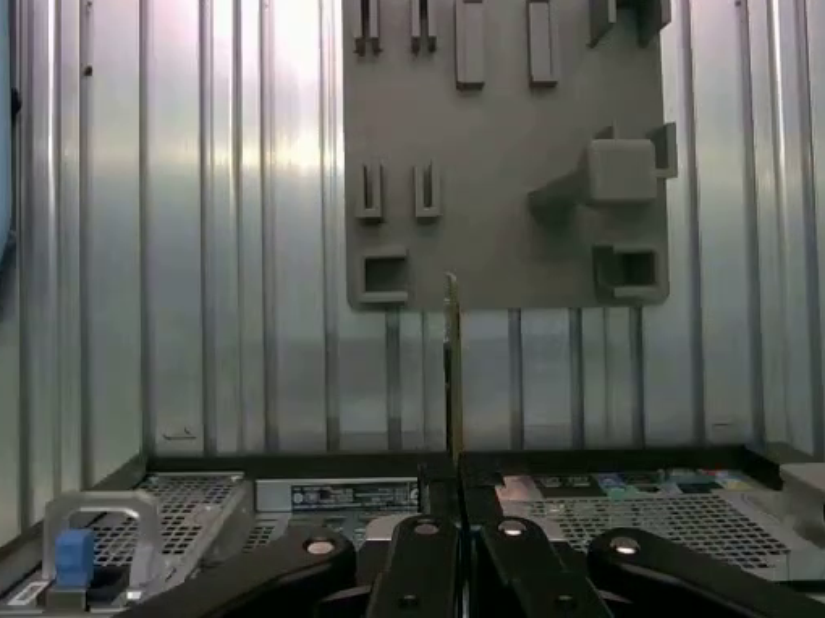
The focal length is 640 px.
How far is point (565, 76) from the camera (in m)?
0.416
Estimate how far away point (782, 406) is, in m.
0.417
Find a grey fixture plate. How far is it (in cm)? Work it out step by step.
Position in the image: (511, 144)
Edge pixels: (344, 144), (674, 136)
Span in the image = sqrt((674 - 344)^2 + (144 - 136)^2) = 330 px
Physical span ≈ 20.2 cm
Depth = focal length * physical span / span in the image = 640 * 20.2 / 330 = 39.2 cm
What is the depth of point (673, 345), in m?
0.418
